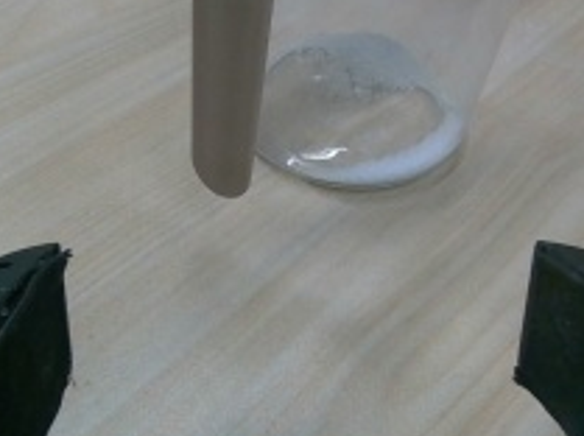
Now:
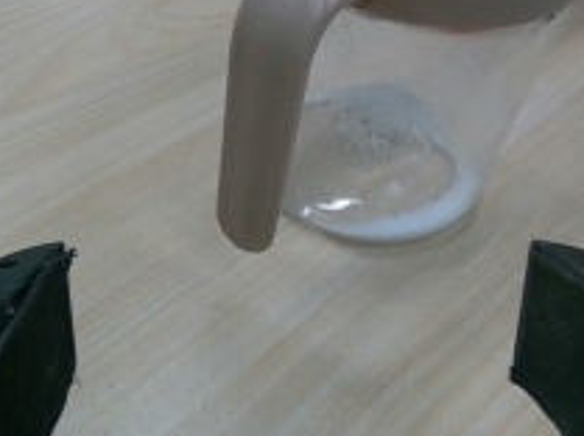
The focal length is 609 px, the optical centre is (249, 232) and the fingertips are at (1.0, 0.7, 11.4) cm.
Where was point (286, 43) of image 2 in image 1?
out of view
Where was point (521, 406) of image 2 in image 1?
[507, 344]
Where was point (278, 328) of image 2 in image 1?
[260, 275]
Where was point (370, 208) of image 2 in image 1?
[352, 154]
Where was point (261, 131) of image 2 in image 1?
[229, 67]
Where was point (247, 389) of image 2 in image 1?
[230, 336]
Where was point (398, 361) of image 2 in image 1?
[382, 304]
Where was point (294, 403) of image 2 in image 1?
[278, 348]
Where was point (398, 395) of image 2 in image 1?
[383, 337]
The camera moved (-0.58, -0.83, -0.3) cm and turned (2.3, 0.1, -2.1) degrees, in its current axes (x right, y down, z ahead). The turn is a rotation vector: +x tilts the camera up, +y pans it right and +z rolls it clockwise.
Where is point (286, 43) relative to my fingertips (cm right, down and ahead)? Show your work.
Match in image 1: out of view, so can't triangulate
Depth ≈ 11.9 cm
Right of the camera = (x - centre x) × depth / focal length = (286 - 249) × 11.9 / 609 = 0.7 cm
Down from the camera = (y - centre y) × depth / focal length = (43 - 232) × 11.9 / 609 = -3.7 cm
From the fingertips = (right, down, depth) - fingertips = (0.7, -3.7, 11.9) - (1.0, 0.7, 11.4) = (-0.3, -4.4, 0.5) cm
Between the fingers? no
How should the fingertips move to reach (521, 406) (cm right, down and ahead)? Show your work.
Match in image 1: (507, 344)
Lens distortion: small
Without the rotation = (507, 344) rotated by (-2.3, -0.1, 2.1) degrees = (503, 379)
Disparity in y = 379 - 406 = -27 px
Pixels from centre = 379 - 232 = 147 px
Depth = (focal length × move down - pixels from centre × move ahead) / disparity = (609 × (-0.83) - 147 × (-0.3)) / (-27) = (-505.47 - (-44.1)) / (-27) = -461.37 / (-27) = 17.1 cm
Right of the camera = (x - centre x) × depth / focal length = (521 - 249) × 17.1 / 609 = 7.6 cm
Down from the camera = (y - centre y) × depth / focal length = (406 - 232) × 17.1 / 609 = 4.9 cm
From the fingertips = (right, down, depth) - fingertips = (7.6, 4.9, 17.1) - (1.0, 0.7, 11.4) = (6.6, 4.2, 5.7) cm
Between the fingers? no
